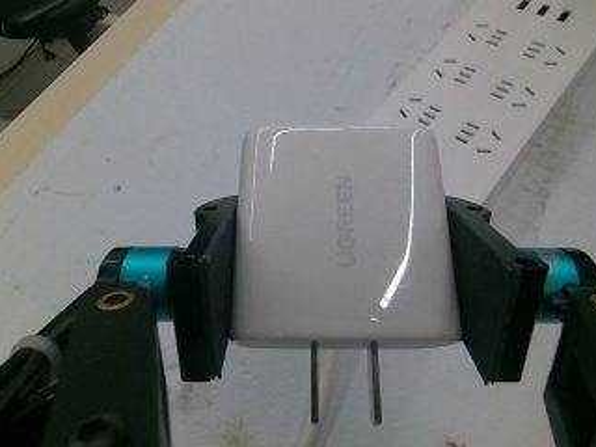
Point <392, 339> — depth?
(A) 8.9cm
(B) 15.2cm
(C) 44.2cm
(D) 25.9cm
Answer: (A) 8.9cm
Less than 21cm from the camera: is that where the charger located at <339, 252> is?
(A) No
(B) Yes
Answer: (B) Yes
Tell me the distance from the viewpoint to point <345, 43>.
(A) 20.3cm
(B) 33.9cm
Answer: (B) 33.9cm
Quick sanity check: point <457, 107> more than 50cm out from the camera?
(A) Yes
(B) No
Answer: (B) No
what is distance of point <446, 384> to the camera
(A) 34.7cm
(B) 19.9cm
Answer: (B) 19.9cm
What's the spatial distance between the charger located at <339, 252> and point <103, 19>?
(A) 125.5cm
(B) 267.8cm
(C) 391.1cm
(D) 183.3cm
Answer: (A) 125.5cm
